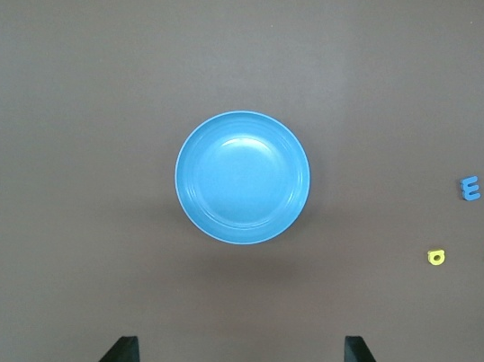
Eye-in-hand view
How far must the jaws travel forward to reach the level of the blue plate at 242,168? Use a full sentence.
The approach-axis offset between the TCP and the blue plate at 242,168 is 37.0 cm.
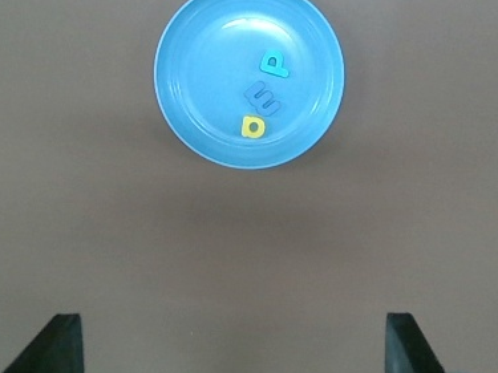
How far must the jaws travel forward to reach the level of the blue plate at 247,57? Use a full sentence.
The approach-axis offset between the TCP and the blue plate at 247,57 is 39.4 cm.
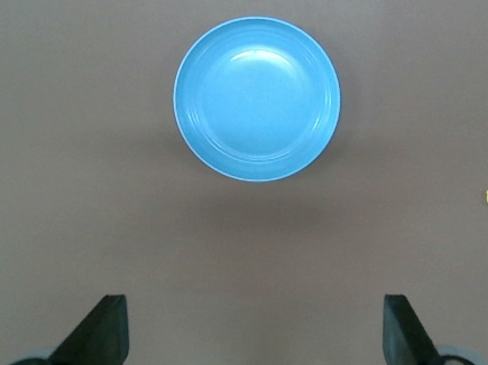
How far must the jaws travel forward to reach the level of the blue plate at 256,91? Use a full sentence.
The approach-axis offset between the TCP and the blue plate at 256,91 is 37.5 cm.
